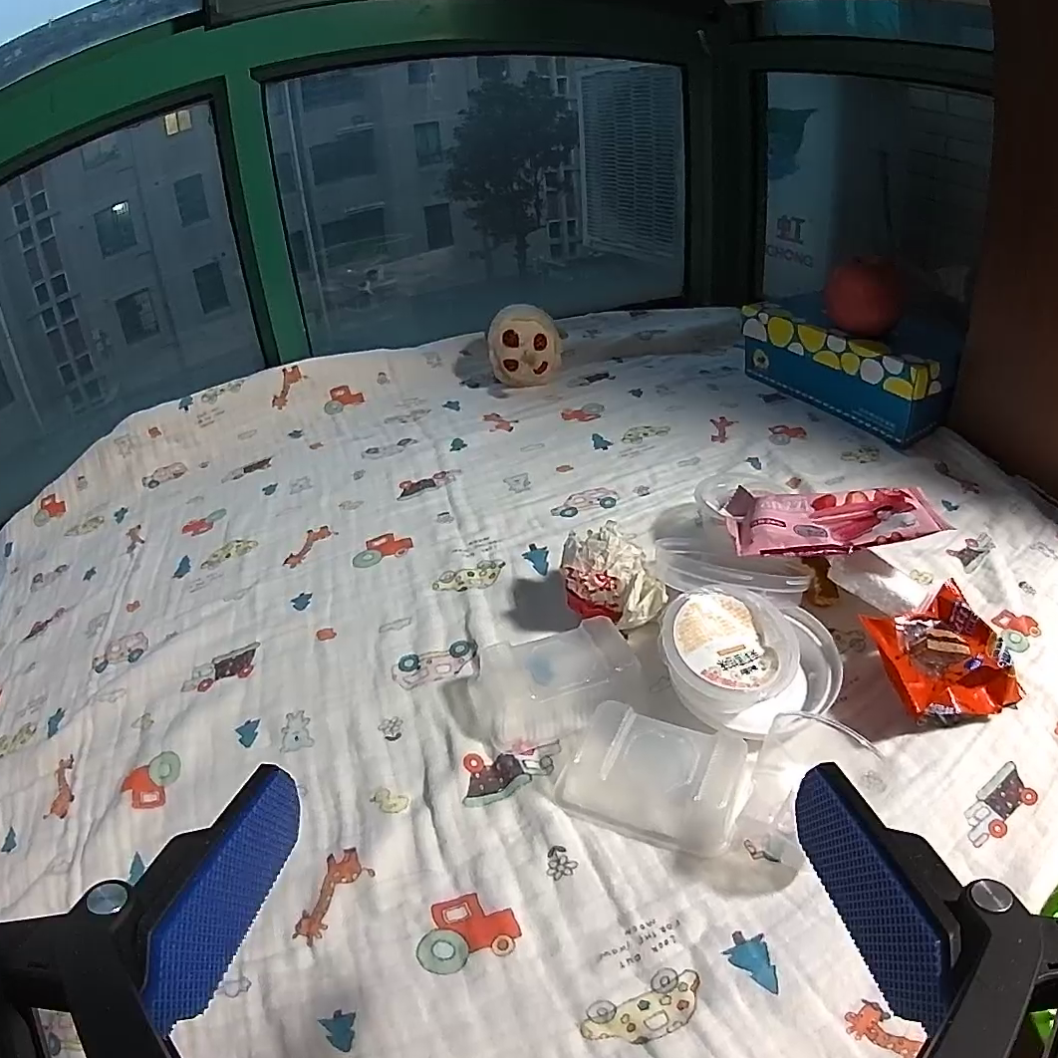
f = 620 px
If the arm picks up the pink wrapper at 826,516 and sets it down on the crumpled paper wrapper at 607,573, is its sideways motion in the image leftward?

yes

Wedging a spacer between the red apple and the crumpled paper wrapper at 607,573, should it be placed just right or left of the red apple in the image?

left

Would the red apple be cut away before the middle if you cropped the photo bit by bit from its left side?

no

Does moving the round lidded cup leftward, as the camera sees it, eat into the gap between it and the orange snack wrapper at 941,657?

no

From the viewpoint of someone facing the lens, which side is the orange snack wrapper at 941,657 on when compared to the round lidded cup, right or left?

left

